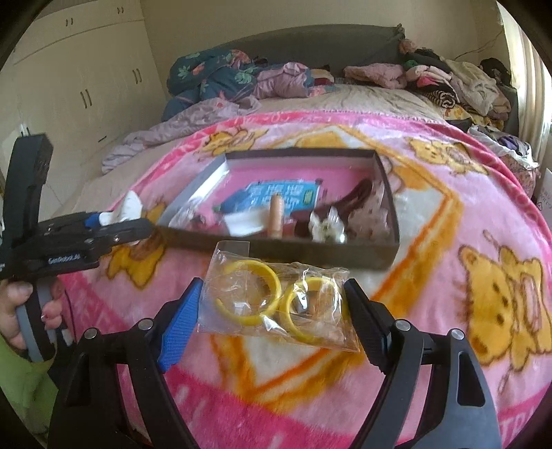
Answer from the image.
Depth estimate for point (x=339, y=238), please. Round it. Tell me briefly. Roughly 20cm.
So how far is point (x=242, y=373) from point (x=237, y=50)? Round it. Answer in a sentence. It comes to 178cm.
farther from camera: point (x=220, y=67) than point (x=215, y=125)? Yes.
Guess how far point (x=247, y=64) is from the lens. Round it. Tell me briefly. Estimated at 118cm.
Verify: point (x=358, y=154) has smaller depth from the camera than point (x=242, y=373). No.
What depth would a depth sensor at the camera report for point (x=237, y=50)? Round it. Tell me briefly. 116cm from the camera.
If you measured straight from point (x=247, y=64) to point (x=215, y=125) with a ruler, what would you get? Round it. Tell me briefly. ~96cm
